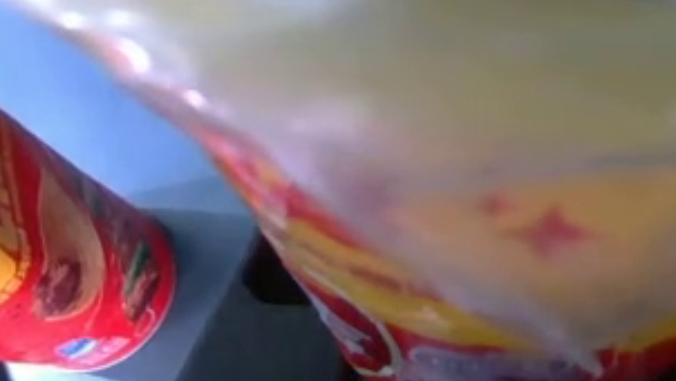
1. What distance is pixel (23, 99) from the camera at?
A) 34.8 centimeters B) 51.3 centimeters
A
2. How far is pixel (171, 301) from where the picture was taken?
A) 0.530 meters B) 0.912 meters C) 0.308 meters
C
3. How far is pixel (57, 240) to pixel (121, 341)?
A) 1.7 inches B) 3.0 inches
B
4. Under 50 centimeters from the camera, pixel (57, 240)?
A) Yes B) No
A
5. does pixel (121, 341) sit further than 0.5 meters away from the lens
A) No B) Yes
A
